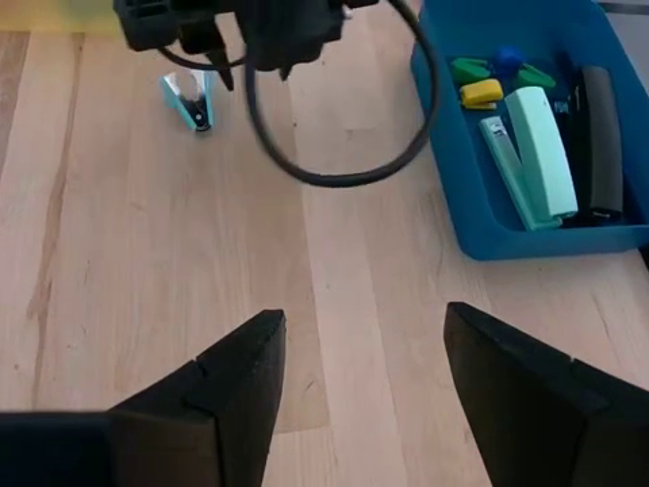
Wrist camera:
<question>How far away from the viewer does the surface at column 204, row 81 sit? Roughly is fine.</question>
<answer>0.39 metres</answer>
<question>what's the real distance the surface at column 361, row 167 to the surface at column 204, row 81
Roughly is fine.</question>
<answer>0.16 metres</answer>
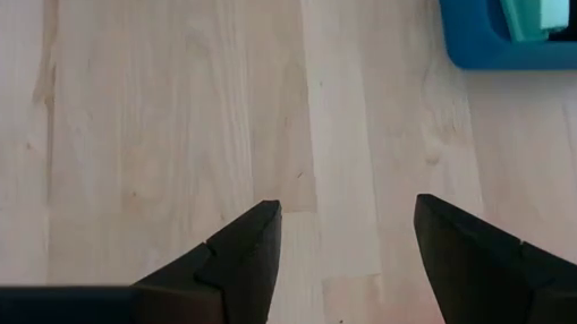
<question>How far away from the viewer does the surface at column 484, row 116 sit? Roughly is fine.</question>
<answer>0.31 metres</answer>
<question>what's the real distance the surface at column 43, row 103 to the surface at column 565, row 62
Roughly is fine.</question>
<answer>0.42 metres</answer>
